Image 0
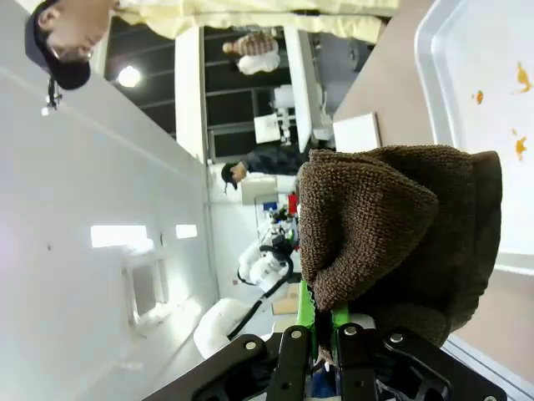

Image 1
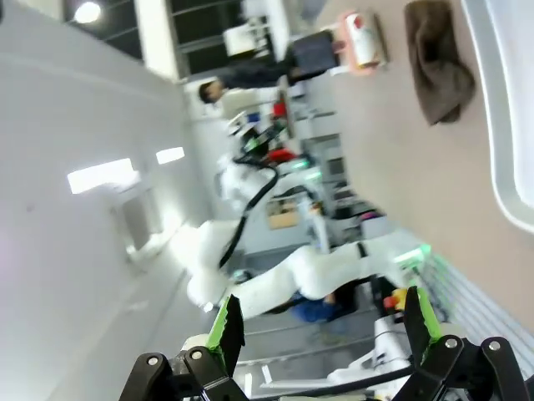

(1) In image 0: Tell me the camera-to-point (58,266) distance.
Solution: roughly 1.73 metres
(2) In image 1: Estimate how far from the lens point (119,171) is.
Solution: roughly 2.82 metres
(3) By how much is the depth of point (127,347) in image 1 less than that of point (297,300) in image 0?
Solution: 1.07 metres
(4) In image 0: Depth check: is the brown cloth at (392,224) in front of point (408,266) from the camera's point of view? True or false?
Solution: true
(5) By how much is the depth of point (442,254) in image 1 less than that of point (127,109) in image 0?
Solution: 2.64 metres
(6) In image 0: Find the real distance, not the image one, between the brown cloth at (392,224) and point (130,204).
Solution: roughly 3.20 metres
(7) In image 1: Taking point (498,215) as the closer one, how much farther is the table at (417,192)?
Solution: roughly 0.22 metres
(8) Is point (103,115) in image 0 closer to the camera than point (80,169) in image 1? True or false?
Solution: false
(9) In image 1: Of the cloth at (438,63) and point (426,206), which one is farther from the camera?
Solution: point (426,206)
